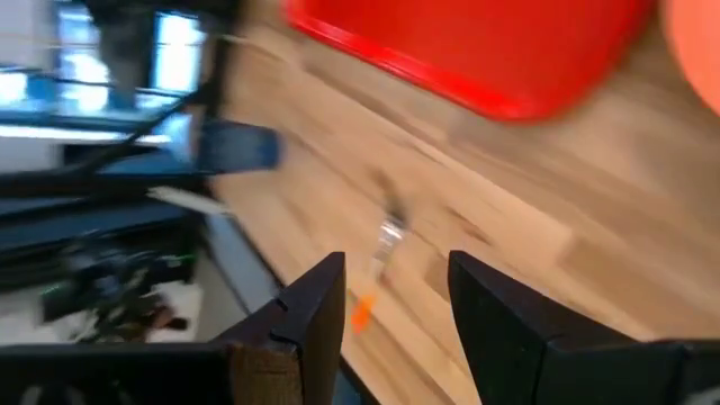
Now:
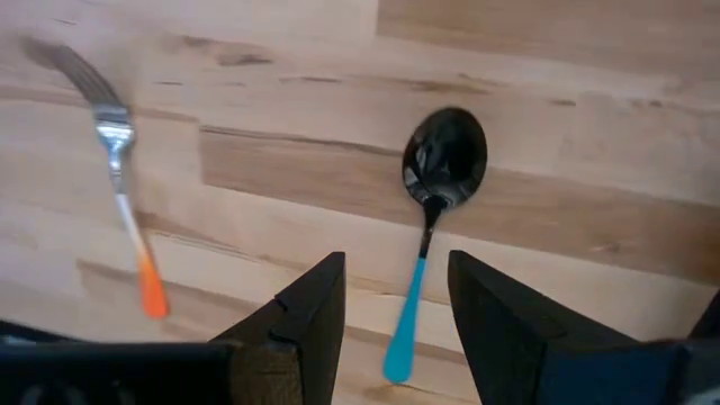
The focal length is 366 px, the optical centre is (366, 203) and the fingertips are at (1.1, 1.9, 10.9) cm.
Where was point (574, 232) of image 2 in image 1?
out of view
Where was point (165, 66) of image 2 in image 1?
[433, 216]
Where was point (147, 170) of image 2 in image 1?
[398, 257]
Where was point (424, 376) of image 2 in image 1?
out of view
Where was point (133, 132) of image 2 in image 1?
[403, 235]
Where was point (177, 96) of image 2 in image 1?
[432, 232]
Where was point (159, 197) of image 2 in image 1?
[396, 273]
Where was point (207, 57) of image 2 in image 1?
[458, 224]
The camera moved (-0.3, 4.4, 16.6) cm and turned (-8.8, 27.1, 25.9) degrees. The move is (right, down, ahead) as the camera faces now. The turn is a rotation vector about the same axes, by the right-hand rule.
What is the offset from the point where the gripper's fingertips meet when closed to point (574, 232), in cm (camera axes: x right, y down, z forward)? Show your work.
Same point in image 1: out of view, so can't triangulate
Depth ≈ 20.1 cm
Right of the camera = (x − centre x) × depth / focal length = (574 − 366) × 20.1 / 366 = 11.4 cm
Down from the camera = (y − centre y) × depth / focal length = (232 − 203) × 20.1 / 366 = 1.6 cm
From the fingertips = (right, down, depth) − fingertips = (11.4, 1.6, 20.1) − (1.1, 1.9, 10.9) = (10.3, -0.3, 9.2) cm
Between the fingers? no
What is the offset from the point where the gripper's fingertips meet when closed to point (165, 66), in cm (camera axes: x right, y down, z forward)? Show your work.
Same point in image 1: (433, 216)
Lens distortion: small
With the camera's turn undone = (433, 216) rotated by (8.8, -27.1, -25.9) degrees = (247, 169)
Parallax in y = 169 − 66 = 103 px
Pixels from centre = 169 − 203 = -34 px
Depth = (focal length × move down − pixels from centre × move ahead) / parallax = (366 × 4.4 − (-34) × 16.6) / 103 = (1610.4 − (-564.4)) / 103 = 2174.8 / 103 = 21.1 cm
Right of the camera ≈ -11.7 cm
Down from the camera ≈ -8.0 cm
From the fingertips = (right, down, depth) − fingertips = (-11.7, -8.0, 21.1) − (1.1, 1.9, 10.9) = (-12.8, -9.9, 10.2) cm
Between the fingers? no
